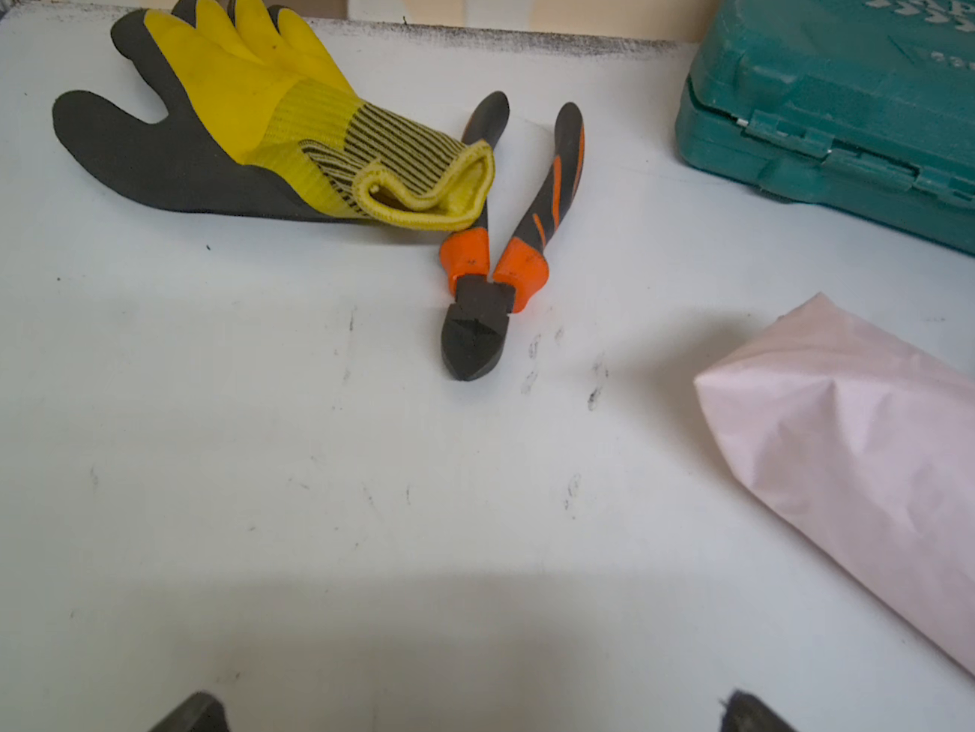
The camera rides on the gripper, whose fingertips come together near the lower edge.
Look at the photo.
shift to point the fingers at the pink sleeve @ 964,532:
right by 12.1 cm, then up by 1.2 cm
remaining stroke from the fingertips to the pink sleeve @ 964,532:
3.8 cm
